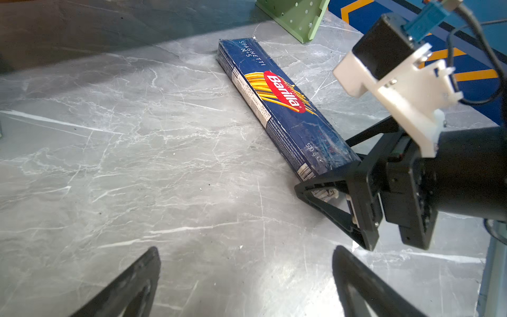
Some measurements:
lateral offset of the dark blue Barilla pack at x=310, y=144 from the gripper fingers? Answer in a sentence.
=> Lining my fingers up with the dark blue Barilla pack takes a sideways move of 7.6 cm right.
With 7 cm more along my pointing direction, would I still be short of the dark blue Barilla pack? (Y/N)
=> Y
